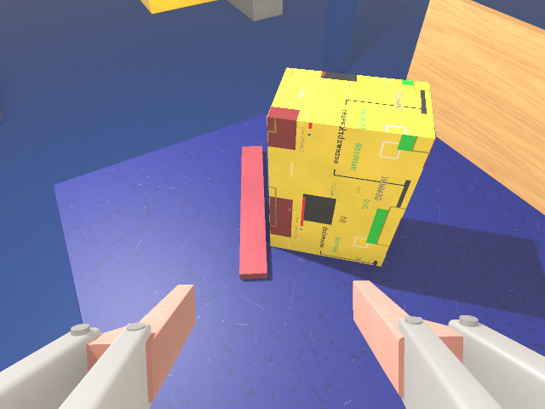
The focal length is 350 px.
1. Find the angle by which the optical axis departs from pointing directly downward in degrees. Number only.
41
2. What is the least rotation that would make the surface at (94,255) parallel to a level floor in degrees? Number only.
0
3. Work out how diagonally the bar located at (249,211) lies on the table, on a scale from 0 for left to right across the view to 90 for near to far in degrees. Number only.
87
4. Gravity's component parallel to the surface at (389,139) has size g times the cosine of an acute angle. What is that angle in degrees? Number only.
0
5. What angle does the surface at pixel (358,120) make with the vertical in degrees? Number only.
90
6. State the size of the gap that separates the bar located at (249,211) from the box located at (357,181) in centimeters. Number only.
0.6
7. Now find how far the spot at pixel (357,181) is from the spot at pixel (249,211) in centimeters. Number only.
19.0
